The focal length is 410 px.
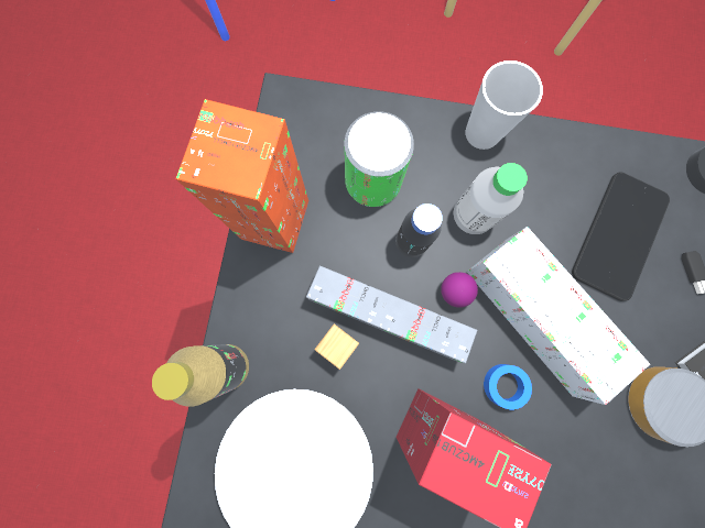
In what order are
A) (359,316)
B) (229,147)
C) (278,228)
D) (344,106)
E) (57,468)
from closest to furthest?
(229,147) < (278,228) < (359,316) < (344,106) < (57,468)

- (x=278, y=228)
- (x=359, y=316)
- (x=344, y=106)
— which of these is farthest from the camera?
(x=344, y=106)

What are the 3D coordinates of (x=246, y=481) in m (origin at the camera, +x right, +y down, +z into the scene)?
(-0.121, 0.247, 0.465)

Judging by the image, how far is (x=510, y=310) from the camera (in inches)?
18.84

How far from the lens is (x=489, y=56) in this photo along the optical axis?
1328 mm

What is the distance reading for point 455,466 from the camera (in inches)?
12.88

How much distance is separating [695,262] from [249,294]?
0.56m

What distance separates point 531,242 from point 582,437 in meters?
0.24

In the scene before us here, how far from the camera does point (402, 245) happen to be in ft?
1.61

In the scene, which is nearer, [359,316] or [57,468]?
[359,316]

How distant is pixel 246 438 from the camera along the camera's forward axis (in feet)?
1.54

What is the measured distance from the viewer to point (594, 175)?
1.780 ft

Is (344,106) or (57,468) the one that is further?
(57,468)

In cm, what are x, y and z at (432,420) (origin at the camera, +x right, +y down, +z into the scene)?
(7.3, 14.3, 37.2)

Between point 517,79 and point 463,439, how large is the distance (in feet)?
1.31

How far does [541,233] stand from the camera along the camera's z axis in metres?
0.53

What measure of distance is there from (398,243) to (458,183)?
0.397ft

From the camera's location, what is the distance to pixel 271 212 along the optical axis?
1.206ft

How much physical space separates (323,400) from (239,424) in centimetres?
9.8

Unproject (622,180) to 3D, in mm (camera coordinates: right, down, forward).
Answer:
(352, -108, 533)

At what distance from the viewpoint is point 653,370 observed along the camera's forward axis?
1.581 ft

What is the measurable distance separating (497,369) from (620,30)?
1440 millimetres

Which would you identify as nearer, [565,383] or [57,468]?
[565,383]
